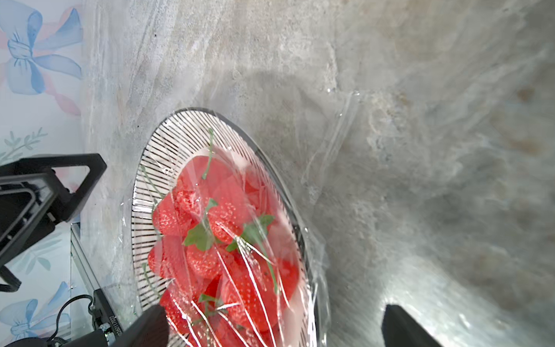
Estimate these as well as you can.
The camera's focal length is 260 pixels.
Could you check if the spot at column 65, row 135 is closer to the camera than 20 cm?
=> No
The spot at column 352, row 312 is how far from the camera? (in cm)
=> 14
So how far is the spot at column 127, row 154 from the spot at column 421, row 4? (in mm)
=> 350
